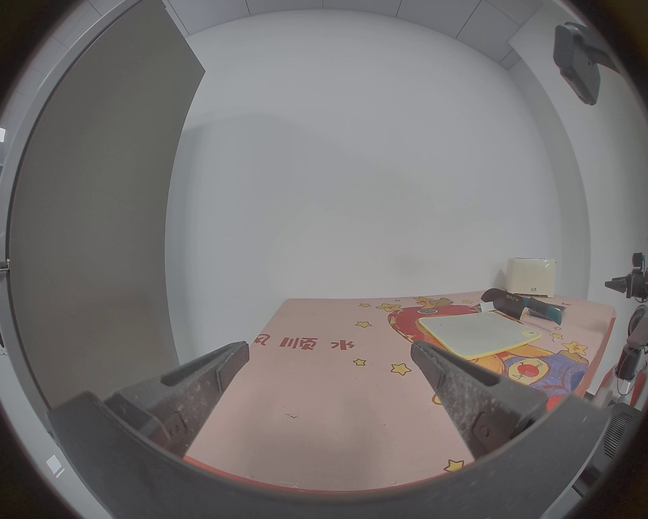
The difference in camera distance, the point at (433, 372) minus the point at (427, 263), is -57.9 cm.
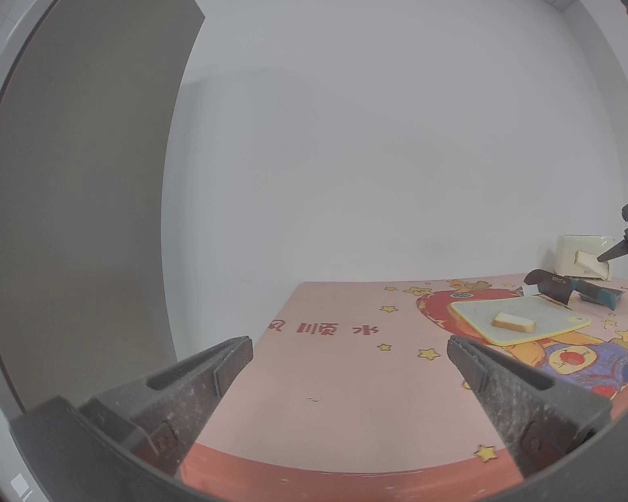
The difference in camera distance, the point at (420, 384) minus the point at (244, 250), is -50.9 cm.
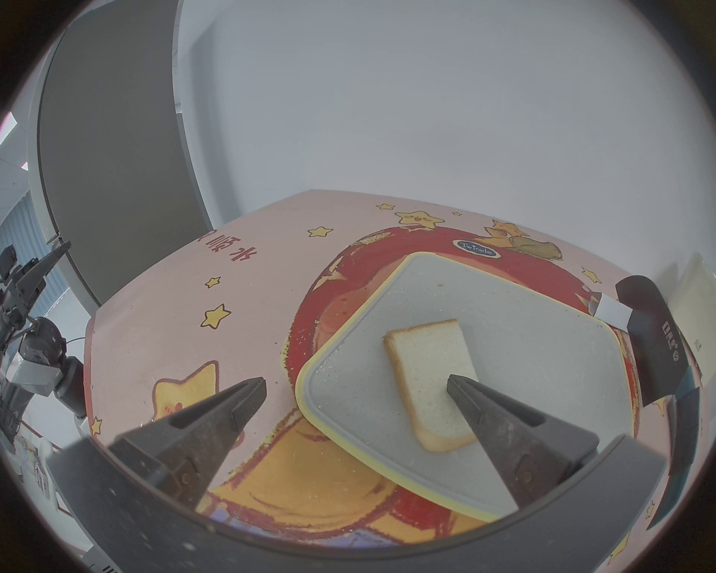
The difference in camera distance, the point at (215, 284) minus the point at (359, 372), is 7.9 cm.
